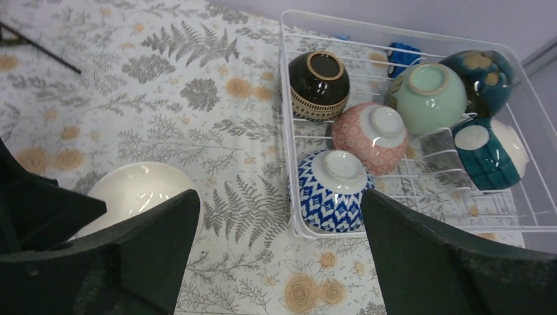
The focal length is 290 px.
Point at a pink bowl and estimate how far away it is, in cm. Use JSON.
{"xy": [370, 132], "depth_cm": 38.2}
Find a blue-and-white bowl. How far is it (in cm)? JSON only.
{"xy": [333, 175], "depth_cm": 32.3}
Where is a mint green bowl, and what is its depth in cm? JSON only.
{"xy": [426, 94], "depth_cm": 39.4}
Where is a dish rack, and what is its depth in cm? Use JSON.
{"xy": [457, 189], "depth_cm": 47.1}
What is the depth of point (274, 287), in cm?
34.5
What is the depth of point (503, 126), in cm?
39.3
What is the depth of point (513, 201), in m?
0.488
